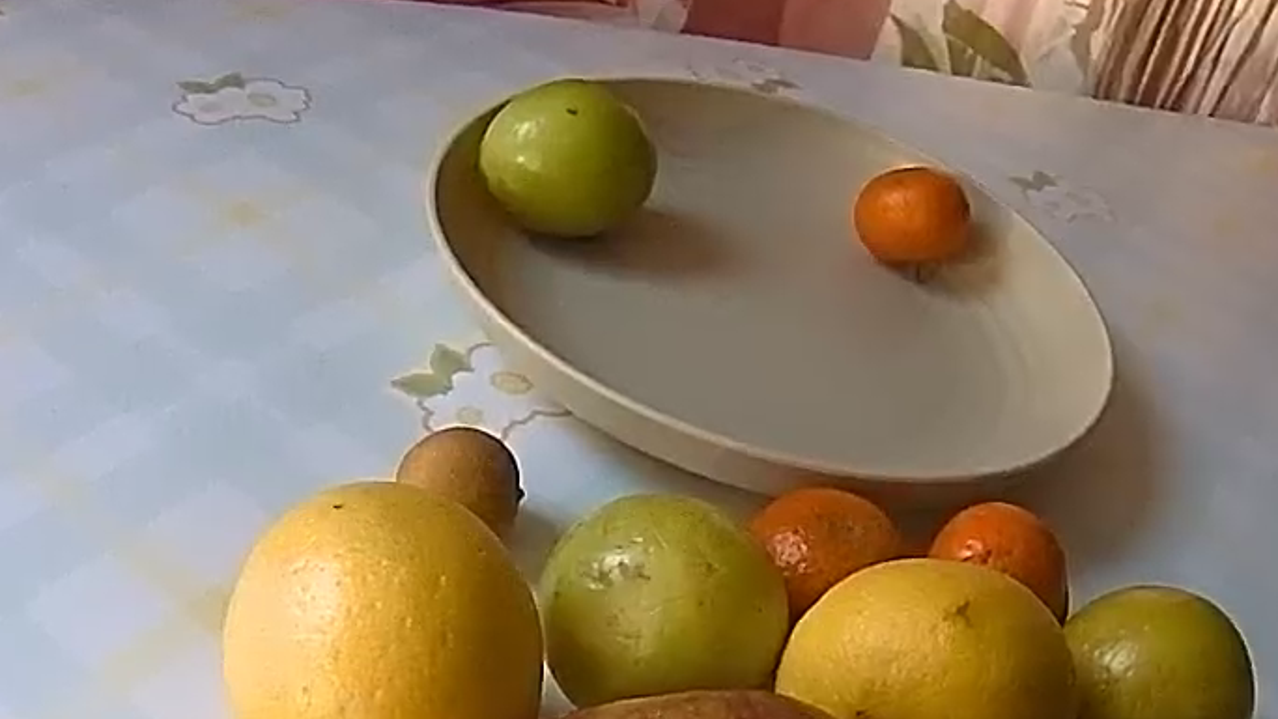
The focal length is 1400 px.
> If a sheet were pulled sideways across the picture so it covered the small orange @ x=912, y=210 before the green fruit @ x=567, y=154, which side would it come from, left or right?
Right
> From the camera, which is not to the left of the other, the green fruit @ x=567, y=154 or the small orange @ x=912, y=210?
The small orange
